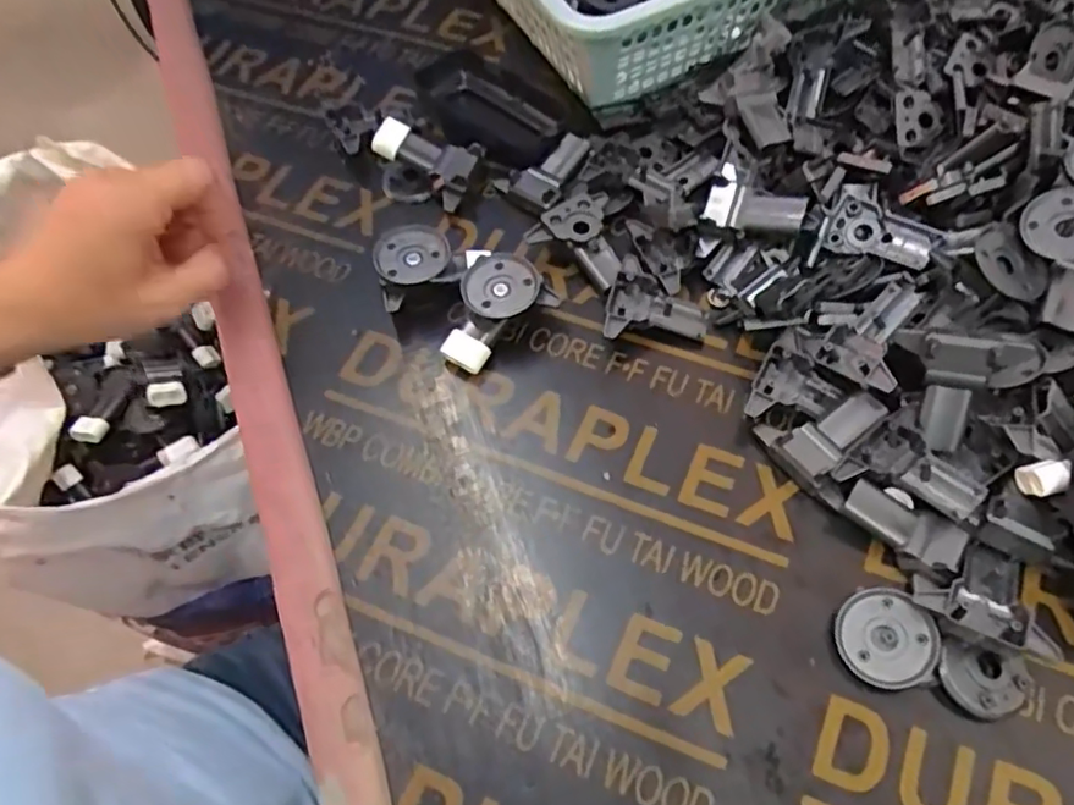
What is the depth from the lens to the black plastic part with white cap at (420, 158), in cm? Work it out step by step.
Edges: (374, 133), (470, 186)
Real span across the line of sight ≈ 6.9 cm
Span in the image = √((470 - 374)² + (186 - 133)²) = 110 px
Focal length ≈ 730 px
Distance from the camera = focal length · real span / span in the image = 730 · 6.9 / 110 = 45.8 cm
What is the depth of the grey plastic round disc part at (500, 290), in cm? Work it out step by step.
Edges: (459, 285), (542, 285)
Real span across the line of sight ≈ 4.6 cm
Span in the image = 542 - 459 = 83 px
Distance from the camera = focal length · real span / span in the image = 730 · 4.6 / 83 = 40.5 cm
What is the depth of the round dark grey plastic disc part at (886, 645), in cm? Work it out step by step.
Edges: (832, 638), (941, 638)
Real span across the line of sight ≈ 4.9 cm
Span in the image = 941 - 832 = 109 px
Distance from the camera = focal length · real span / span in the image = 730 · 4.9 / 109 = 32.8 cm
